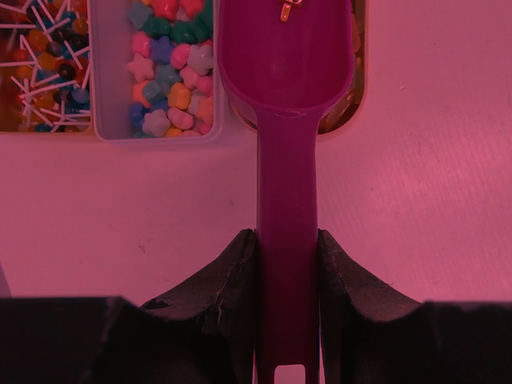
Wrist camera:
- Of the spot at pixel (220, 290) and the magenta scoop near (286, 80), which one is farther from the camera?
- the magenta scoop near (286, 80)
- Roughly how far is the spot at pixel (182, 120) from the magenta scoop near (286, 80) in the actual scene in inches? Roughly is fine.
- around 6 in
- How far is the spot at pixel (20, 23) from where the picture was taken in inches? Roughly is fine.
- around 13 in
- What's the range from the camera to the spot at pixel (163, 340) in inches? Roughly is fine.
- around 2 in
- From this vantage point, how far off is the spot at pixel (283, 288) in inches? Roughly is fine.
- around 5 in
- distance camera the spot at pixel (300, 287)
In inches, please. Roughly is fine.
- around 5 in
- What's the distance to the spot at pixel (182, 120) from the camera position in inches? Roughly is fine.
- around 12 in
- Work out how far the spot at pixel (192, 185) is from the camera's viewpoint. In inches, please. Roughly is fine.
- around 12 in
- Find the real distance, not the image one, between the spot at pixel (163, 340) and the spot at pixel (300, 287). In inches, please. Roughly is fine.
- around 3 in
